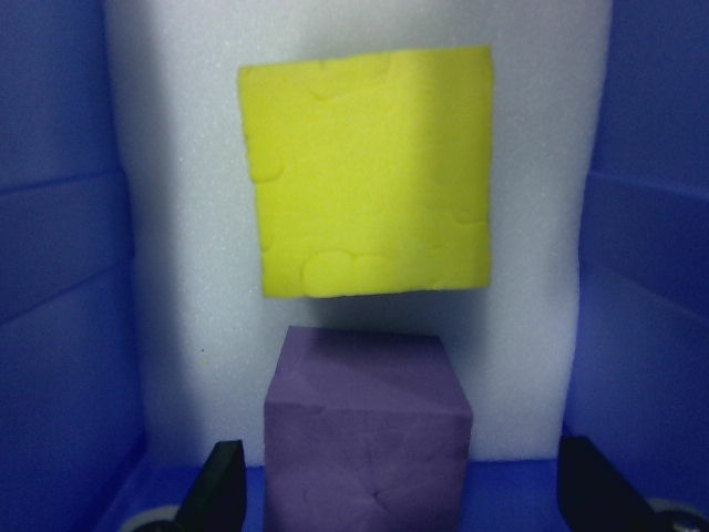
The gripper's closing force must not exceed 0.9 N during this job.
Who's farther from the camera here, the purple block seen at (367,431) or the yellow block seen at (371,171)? purple block
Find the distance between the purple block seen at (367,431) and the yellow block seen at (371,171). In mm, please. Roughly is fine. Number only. 74
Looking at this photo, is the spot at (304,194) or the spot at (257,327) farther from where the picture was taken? spot at (257,327)
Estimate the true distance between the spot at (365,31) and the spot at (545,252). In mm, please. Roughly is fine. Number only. 103
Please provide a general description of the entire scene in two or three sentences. The view looks down into a blue container with a pale lining on its bottom. A yellow block lies towards the top of the view, and a purple block is below it, near the bottom edge. Dark gripper fingers are visible at the lower left and lower right.
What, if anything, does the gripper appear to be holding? Nothing, apparently
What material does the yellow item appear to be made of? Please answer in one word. Foam
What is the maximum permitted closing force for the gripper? 0.9 N
